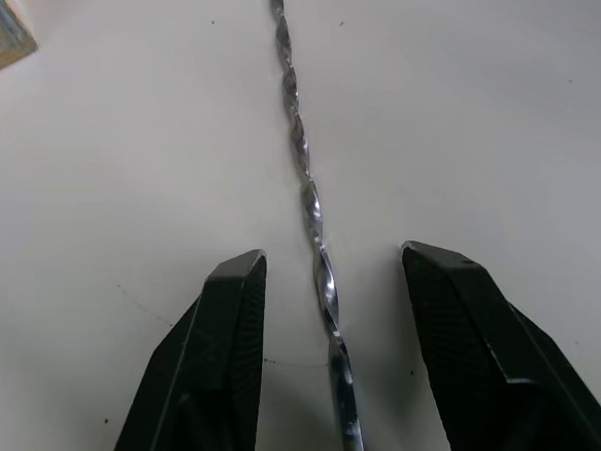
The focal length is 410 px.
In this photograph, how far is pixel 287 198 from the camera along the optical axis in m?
0.11

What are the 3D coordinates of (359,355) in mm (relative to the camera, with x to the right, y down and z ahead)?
(13, 29, 93)

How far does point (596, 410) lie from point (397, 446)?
0.04 meters

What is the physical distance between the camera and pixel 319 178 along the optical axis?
0.11 metres

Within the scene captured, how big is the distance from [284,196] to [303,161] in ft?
0.04

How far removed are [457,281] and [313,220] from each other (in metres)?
0.04

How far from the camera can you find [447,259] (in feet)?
0.26

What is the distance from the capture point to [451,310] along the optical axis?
0.232 ft

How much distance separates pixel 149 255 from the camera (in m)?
0.10

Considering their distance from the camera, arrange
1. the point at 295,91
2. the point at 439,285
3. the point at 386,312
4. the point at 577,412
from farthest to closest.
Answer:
the point at 295,91 > the point at 386,312 > the point at 439,285 > the point at 577,412

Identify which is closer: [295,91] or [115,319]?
[115,319]

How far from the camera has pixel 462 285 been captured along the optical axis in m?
0.07

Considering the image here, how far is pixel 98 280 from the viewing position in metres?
0.10

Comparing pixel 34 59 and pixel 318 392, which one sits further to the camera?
pixel 34 59

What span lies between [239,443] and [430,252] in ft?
0.17

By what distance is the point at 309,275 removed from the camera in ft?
0.33

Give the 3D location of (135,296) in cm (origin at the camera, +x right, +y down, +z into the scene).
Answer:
(-4.0, 1.7, 9.8)

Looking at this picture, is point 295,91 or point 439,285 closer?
point 439,285

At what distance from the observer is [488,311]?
0.07 metres

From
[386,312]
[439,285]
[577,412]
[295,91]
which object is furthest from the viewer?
[295,91]

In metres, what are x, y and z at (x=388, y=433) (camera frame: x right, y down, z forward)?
(0.018, 0.044, 0.086)

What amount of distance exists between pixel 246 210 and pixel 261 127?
0.088 ft

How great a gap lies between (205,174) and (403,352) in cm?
6.8
